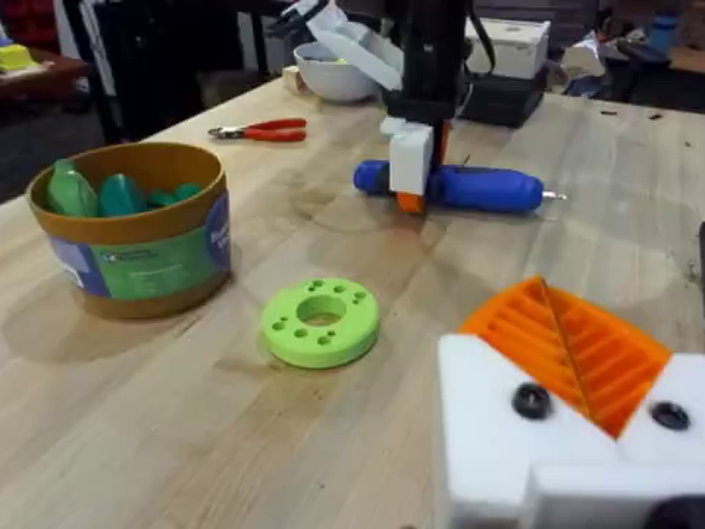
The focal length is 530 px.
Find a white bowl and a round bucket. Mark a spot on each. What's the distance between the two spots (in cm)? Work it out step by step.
White bowl: pixel (337, 81), depth ~ 81.9 cm
Round bucket: pixel (144, 262), depth ~ 38.8 cm
Gap in the image plane ~ 29.4 cm
Depth gap = 81.9 - 38.8 = 43.1 cm
Total distance = sqrt(gap in the image plane**2 + depth gap**2) = sqrt(29.4**2 + 43.1**2) = 52.2 cm
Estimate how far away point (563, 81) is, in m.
1.516
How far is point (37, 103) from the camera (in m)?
3.448
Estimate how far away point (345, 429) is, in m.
0.345
